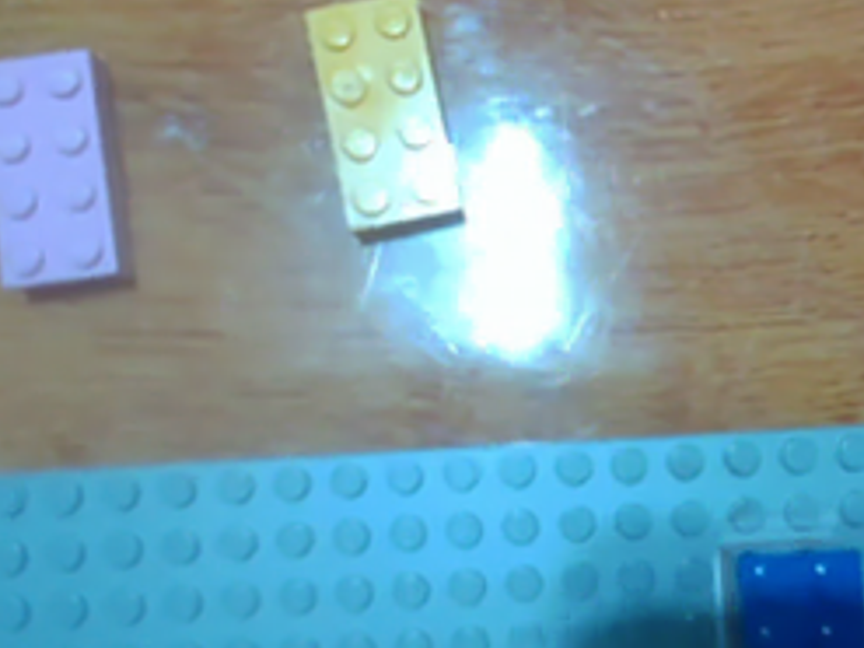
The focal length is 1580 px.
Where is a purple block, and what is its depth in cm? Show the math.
Location: (43, 110)
Edge pixels: (38, 56), (66, 282)
Apparent size = √((66 − 38)² + (282 − 56)²) = 228 px
Physical size ≈ 3.2 cm
Distance = focal length × physical size ÷ apparent size = 1580 × 3.2 ÷ 228 = 22.2 cm
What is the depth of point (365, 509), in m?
0.222
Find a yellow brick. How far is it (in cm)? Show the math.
Location: (369, 43)
Edge pixels: (363, 2), (408, 222)
Apparent size = √((408 − 363)² + (222 − 2)²) = 225 px
Physical size ≈ 3.2 cm
Distance = focal length × physical size ÷ apparent size = 1580 × 3.2 ÷ 225 = 22.5 cm
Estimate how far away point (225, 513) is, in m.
0.222
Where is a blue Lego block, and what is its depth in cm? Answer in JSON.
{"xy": [806, 646], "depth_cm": 18.0}
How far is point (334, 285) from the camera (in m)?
0.229
